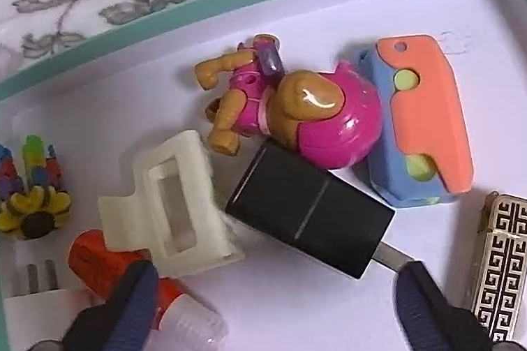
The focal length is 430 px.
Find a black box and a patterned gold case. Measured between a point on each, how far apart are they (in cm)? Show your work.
Black box: at (310, 209), depth: about 13.8 cm
Patterned gold case: at (502, 265), depth: about 14.2 cm
Offset in the image plane: about 7.9 cm
Depth offset = 14.2 - 13.8 = 0.4 cm
Total distance = sqrt(offset in the image plane^2 + depth offset^2) = sqrt(7.9^2 + 0.4^2) = 7.9 cm
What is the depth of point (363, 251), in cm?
13.3
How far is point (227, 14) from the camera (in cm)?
19.7
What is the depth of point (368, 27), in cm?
19.9
